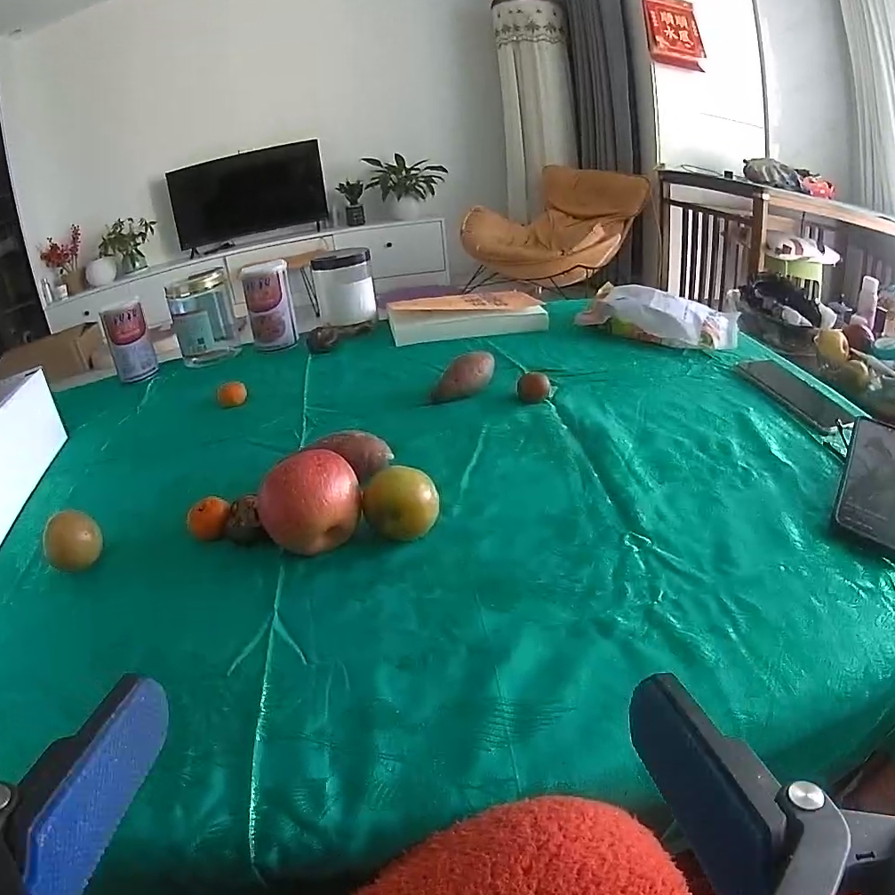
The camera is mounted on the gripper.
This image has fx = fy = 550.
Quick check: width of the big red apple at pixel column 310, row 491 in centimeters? About 6.4 centimetres
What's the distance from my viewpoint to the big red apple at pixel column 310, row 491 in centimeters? About 33.2 centimetres
